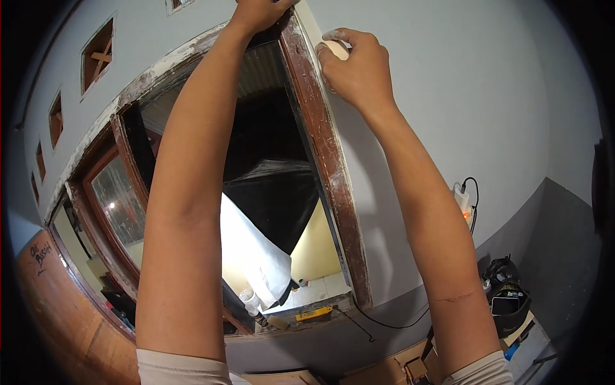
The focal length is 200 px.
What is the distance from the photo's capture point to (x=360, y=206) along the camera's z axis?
39.7cm

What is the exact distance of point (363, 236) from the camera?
0.427 m

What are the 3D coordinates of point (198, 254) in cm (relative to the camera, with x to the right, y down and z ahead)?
(-9.6, 5.8, 14.8)

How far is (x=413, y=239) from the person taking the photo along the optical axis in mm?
208

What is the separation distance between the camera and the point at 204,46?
250 millimetres

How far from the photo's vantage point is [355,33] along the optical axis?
175 mm

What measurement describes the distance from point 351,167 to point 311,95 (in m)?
0.152

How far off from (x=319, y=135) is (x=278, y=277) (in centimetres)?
60.8

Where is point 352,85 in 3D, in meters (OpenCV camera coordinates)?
(0.047, -0.108, 0.182)

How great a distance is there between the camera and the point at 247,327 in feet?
1.727

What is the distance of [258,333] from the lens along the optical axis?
1.811 ft

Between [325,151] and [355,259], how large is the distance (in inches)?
10.76

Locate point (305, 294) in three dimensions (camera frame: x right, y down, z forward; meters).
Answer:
(-0.027, 1.143, 1.933)

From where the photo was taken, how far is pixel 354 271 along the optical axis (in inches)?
18.41

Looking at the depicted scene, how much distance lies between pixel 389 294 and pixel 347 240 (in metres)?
0.306

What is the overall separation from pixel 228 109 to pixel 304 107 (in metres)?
0.160

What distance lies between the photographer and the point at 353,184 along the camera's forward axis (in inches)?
14.92

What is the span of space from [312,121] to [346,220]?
21.1 cm
